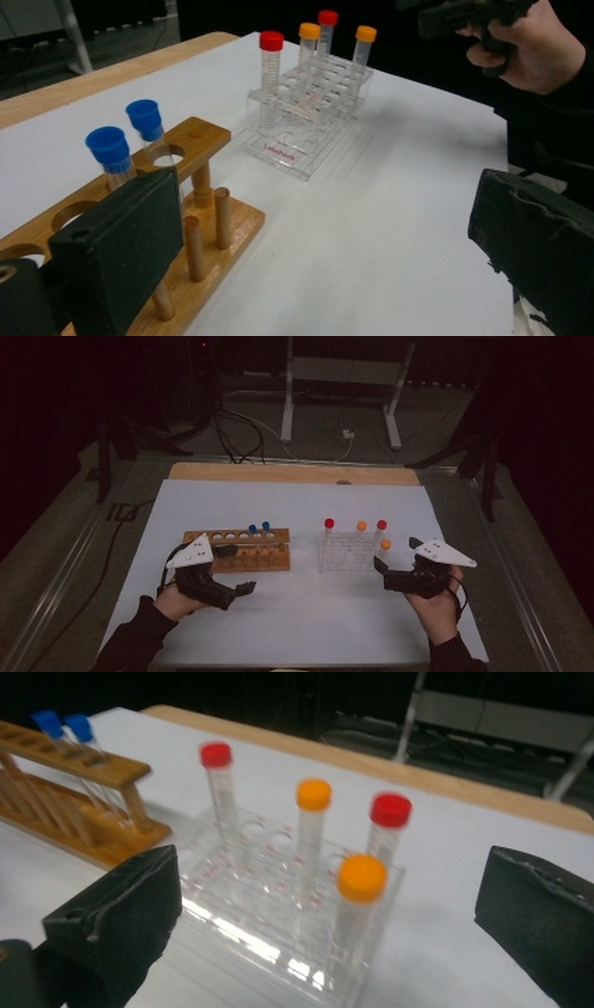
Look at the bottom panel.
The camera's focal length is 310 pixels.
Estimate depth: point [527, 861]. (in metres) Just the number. 0.072
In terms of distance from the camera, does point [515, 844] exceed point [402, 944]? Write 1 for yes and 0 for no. 1
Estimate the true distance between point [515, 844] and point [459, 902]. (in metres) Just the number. 0.116
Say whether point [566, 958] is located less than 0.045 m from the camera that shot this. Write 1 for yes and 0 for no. 0
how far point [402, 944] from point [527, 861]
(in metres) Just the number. 0.183
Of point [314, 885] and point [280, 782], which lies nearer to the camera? point [314, 885]
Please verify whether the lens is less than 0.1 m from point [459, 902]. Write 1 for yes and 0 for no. 0
